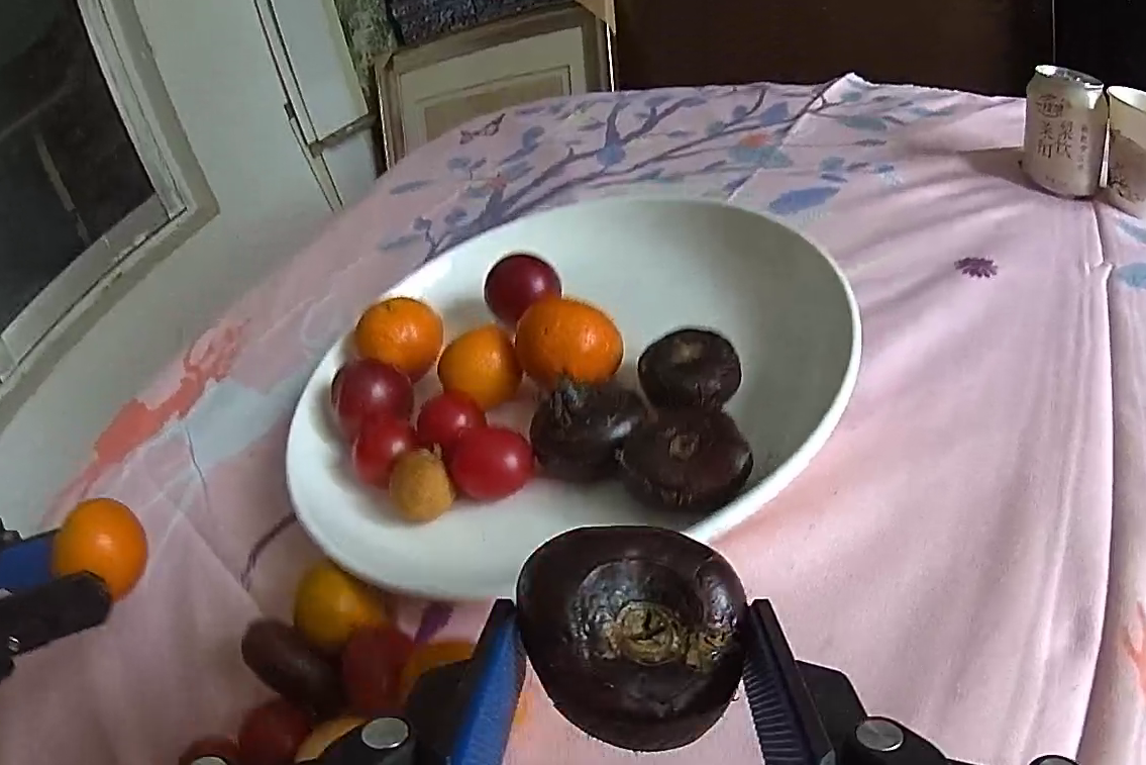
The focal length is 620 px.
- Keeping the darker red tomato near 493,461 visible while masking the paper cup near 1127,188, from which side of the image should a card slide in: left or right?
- Right.
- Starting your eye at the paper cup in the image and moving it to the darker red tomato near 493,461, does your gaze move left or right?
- Left.
